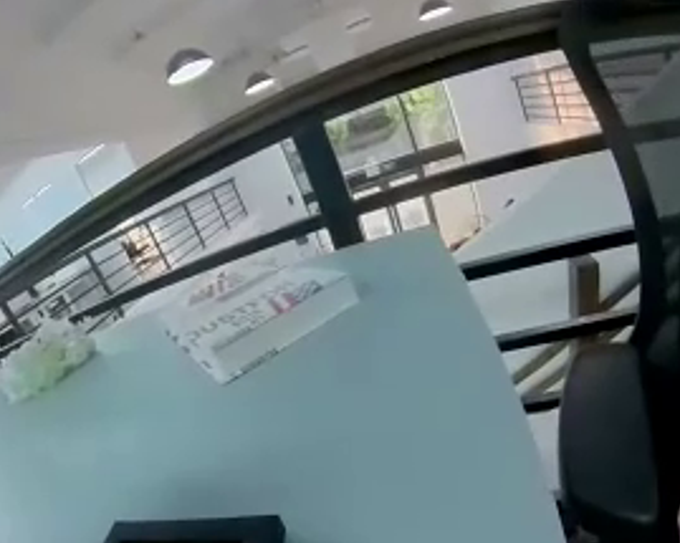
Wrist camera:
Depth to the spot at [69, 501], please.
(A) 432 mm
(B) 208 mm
(B) 208 mm
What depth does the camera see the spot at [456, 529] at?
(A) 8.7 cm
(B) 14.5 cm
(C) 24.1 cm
(B) 14.5 cm
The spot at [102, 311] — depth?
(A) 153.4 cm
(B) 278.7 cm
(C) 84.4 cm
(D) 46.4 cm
(C) 84.4 cm
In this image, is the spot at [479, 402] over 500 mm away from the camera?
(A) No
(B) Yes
(A) No
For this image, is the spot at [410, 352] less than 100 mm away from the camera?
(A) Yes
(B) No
(B) No
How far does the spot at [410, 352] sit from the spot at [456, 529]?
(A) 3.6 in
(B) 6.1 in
(B) 6.1 in
